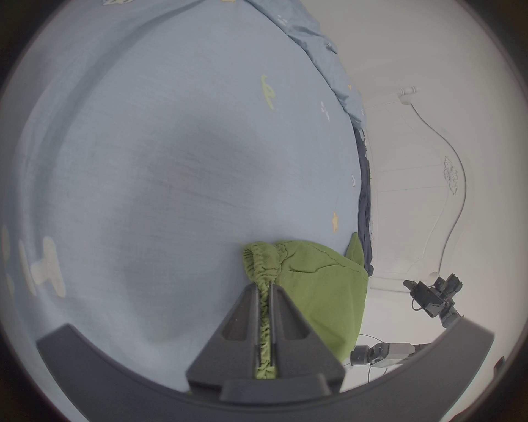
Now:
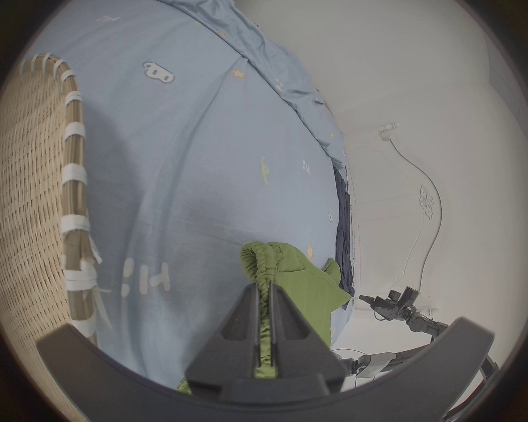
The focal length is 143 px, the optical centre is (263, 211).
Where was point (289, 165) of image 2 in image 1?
[304, 100]
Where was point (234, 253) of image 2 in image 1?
[203, 220]
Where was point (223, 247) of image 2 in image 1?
[176, 206]
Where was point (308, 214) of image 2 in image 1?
[332, 171]
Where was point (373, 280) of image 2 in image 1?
[390, 258]
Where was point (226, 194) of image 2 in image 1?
[189, 105]
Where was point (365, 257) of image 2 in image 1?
[384, 232]
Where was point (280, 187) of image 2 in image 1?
[293, 121]
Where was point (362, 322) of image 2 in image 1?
[377, 302]
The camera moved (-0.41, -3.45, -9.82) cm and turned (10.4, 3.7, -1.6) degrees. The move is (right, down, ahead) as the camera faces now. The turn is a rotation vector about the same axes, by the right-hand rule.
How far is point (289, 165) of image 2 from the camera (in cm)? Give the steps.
Same point in image 1: (304, 100)
Lens distortion: too large to triangulate
Estimated depth ≈ 32.7 cm
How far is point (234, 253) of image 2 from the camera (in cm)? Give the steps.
Same point in image 1: (203, 220)
Lens distortion: small
Without the rotation = (203, 220) rotated by (-10.4, -3.7, 1.6) degrees = (189, 245)
Parallax in x = 189 - 234 = -45 px
Pixels from centre = 189 - 263 = -74 px
Depth = (focal length * move right - pixels from centre * move ahead) / parallax = (143 * (-0.41) - (-74) * (-9.82)) / (-45) = (-58.63 - 726.68) / (-45) = -785.31 / (-45) = 17.5 cm
